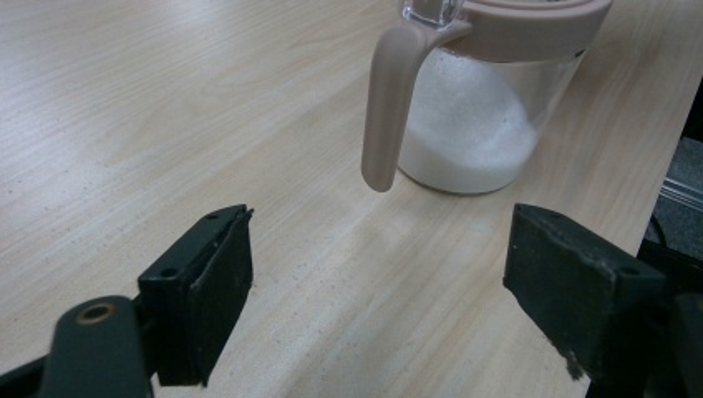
The distance from the camera to the jar at (x=479, y=116) comes out to 6.2 inches.
Of the two, point (x=571, y=277) and point (x=24, y=150), the one nearest the camera is point (x=571, y=277).
Looking at point (x=352, y=151) and point (x=216, y=38), what sits nearer the lens is point (x=352, y=151).
Measured from the camera, point (x=213, y=174) is 7.8 inches away.
Looking at point (x=506, y=186) and point (x=450, y=324), the one further back is point (x=506, y=186).
